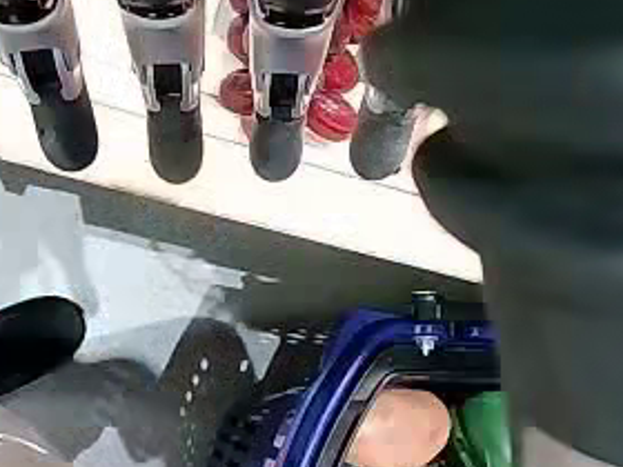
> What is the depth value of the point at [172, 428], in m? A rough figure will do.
0.63 m.
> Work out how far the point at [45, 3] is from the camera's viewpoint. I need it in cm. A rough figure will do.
11 cm.
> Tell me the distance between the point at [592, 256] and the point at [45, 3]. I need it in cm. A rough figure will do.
9 cm.
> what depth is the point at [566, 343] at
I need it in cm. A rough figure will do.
6 cm.
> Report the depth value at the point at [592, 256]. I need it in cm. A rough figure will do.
6 cm.
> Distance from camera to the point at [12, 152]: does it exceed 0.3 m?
Nope.
